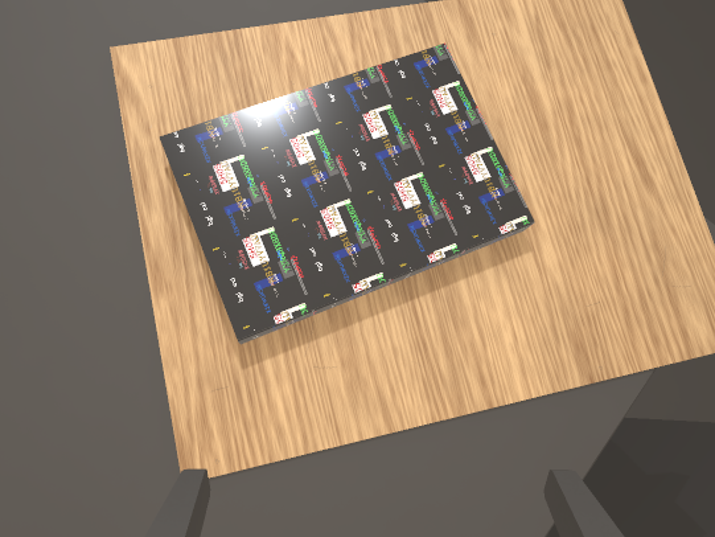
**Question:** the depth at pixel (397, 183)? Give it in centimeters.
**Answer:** Roughly 37.7 cm.

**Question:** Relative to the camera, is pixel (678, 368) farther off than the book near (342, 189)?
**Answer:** Yep

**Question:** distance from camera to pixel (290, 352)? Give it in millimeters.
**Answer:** Close to 358 mm.

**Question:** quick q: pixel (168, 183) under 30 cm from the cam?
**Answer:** Nope

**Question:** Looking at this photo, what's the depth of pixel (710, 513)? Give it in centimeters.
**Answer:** About 58.7 cm from the camera.

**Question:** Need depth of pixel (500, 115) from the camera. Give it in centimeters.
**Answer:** 42.5 cm.

